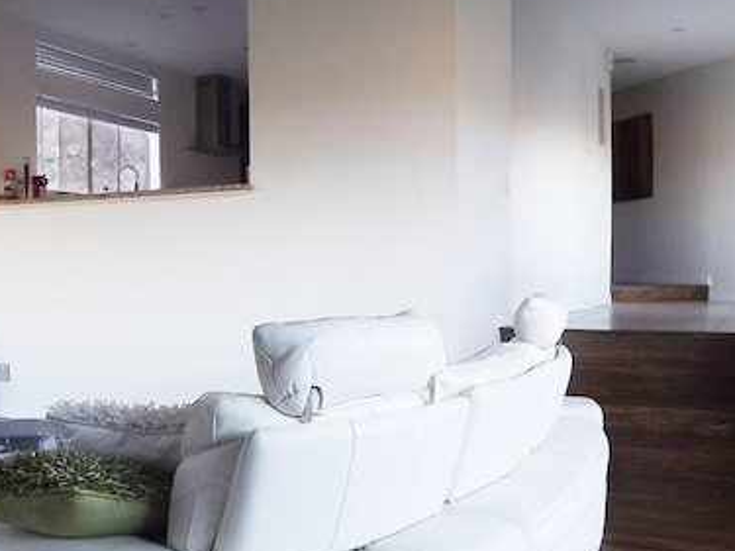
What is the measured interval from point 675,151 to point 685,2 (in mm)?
2841

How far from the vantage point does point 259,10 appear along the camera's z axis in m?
5.16

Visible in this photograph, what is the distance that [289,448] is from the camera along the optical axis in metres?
1.60

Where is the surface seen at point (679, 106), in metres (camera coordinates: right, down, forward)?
(3.24, -1.75, 9.68)

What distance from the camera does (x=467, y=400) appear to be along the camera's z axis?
2.16 m

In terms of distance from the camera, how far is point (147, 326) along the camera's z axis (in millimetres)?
5584

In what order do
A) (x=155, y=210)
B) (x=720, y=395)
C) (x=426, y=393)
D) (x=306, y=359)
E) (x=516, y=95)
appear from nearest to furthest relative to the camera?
1. (x=306, y=359)
2. (x=426, y=393)
3. (x=720, y=395)
4. (x=155, y=210)
5. (x=516, y=95)

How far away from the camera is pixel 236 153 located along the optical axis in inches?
379

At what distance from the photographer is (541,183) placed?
6966mm

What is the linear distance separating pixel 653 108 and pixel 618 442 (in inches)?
251

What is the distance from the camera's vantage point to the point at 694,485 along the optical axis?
424 centimetres

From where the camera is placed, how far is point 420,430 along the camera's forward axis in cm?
193

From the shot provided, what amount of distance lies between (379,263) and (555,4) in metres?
3.16

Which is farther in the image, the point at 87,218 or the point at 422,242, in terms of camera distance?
the point at 87,218

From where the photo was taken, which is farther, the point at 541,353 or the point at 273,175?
the point at 273,175

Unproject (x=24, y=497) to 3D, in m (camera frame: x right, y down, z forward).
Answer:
(-0.68, 0.44, 1.68)

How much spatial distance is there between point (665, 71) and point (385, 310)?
6137 millimetres

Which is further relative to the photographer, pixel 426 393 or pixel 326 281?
pixel 326 281

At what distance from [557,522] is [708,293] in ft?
23.4

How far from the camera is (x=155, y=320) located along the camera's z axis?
18.2 ft

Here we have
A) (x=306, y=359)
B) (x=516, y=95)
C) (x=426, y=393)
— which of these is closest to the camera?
(x=306, y=359)

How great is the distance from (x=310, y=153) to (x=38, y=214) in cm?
215

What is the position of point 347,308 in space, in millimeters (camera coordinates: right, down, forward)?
(-113, 188, 4956)
